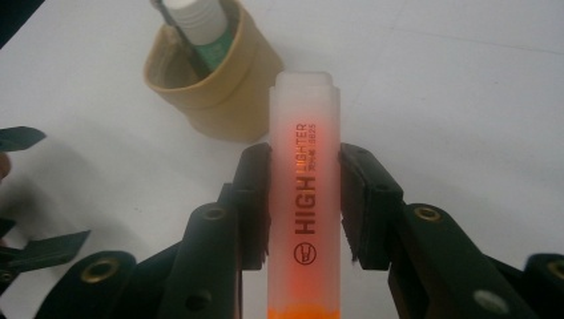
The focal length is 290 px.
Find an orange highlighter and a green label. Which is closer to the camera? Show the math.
Orange highlighter: pixel (303, 253), depth ~ 8.6 cm
Green label: pixel (212, 51), depth ~ 16.7 cm
Depths: 8.6 < 16.7
Closer: orange highlighter
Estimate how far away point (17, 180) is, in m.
0.294
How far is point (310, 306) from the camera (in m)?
0.084
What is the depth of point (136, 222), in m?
0.230
